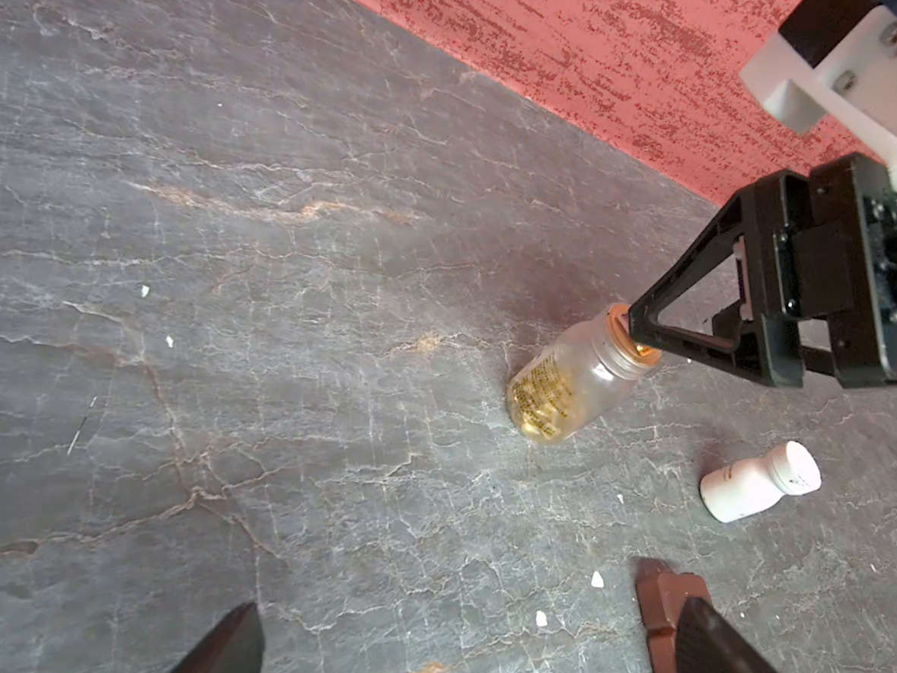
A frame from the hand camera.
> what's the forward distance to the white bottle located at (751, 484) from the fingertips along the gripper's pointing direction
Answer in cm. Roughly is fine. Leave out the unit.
21
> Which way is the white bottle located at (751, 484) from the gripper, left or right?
right
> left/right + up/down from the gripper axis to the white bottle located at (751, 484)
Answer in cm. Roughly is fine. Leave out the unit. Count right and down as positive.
20, 16
